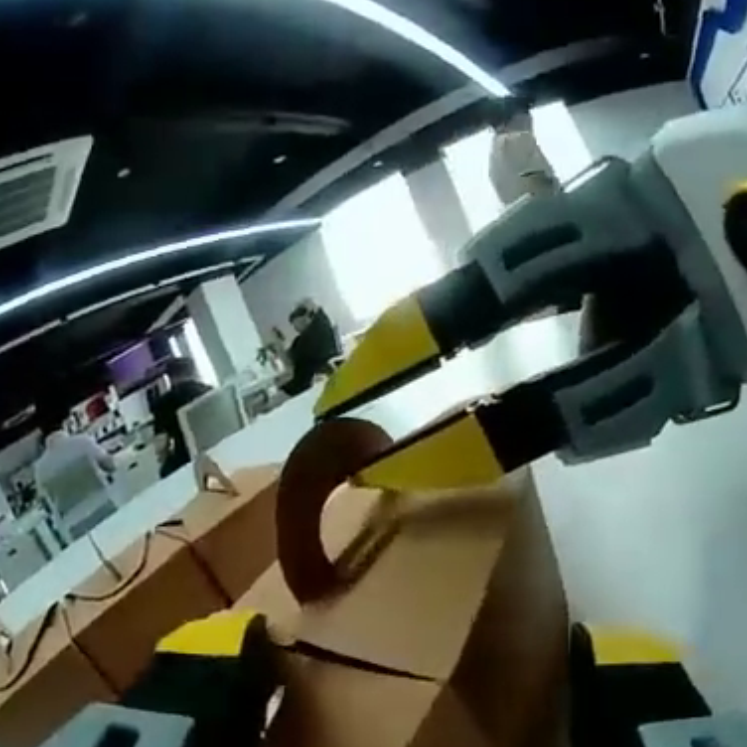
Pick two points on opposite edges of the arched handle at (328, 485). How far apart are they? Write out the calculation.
True size ≈ 5.7 cm
Endpoints: (294, 597), (348, 420)
Size in pixels = sqrt((348 - 294)^2 + (597 - 420)^2) = 185 px
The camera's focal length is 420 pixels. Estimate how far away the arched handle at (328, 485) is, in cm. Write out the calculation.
Depth = focal length * true size / size in pixels = 420 * 5.7 / 185 = 12.9 cm
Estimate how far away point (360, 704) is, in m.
0.081
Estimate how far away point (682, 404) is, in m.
0.110
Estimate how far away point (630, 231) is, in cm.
10.3
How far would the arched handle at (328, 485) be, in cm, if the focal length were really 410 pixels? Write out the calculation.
Depth = focal length * true size / size in pixels = 410 * 5.7 / 185 = 12.6 cm
